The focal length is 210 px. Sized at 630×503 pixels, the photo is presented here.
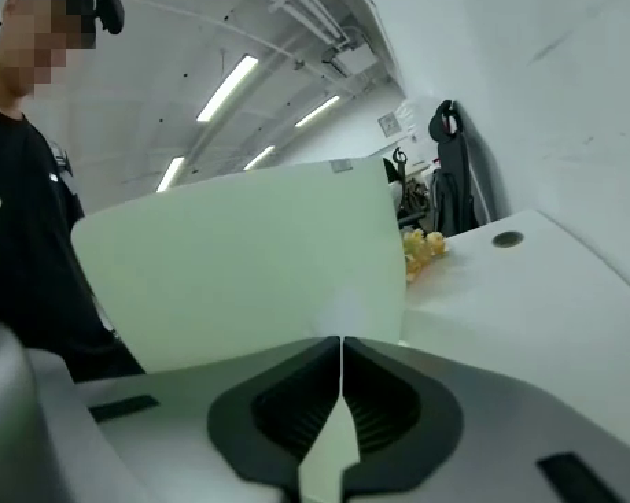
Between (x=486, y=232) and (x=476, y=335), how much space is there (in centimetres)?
31.3

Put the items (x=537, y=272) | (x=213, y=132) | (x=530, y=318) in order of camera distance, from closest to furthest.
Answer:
(x=530, y=318) < (x=537, y=272) < (x=213, y=132)

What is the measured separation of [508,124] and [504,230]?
265 millimetres

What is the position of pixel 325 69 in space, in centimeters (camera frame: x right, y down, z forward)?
(9.1, -315.5, 285.0)

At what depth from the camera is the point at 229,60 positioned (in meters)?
2.250

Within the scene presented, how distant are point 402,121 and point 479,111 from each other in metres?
0.839

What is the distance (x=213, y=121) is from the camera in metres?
3.474

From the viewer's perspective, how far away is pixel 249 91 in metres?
3.034

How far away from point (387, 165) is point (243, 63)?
2.054 metres

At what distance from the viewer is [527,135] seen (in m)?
0.250

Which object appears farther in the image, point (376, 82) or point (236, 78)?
point (376, 82)

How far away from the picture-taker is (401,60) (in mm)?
1451

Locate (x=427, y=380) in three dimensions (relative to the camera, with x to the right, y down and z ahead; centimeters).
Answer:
(3.8, 4.7, 6.1)

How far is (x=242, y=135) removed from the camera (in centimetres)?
465.6

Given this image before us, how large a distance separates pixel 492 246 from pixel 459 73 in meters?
0.576

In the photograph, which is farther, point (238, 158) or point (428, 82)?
point (238, 158)

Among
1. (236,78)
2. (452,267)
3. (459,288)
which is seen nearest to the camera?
(459,288)

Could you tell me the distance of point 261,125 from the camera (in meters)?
4.667

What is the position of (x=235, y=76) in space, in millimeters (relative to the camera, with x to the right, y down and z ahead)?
(-1045, -2101, 2000)

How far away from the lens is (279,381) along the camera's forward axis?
0.070 meters

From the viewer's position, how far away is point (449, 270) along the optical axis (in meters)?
0.368

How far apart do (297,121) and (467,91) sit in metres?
4.991

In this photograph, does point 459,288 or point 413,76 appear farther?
point 413,76
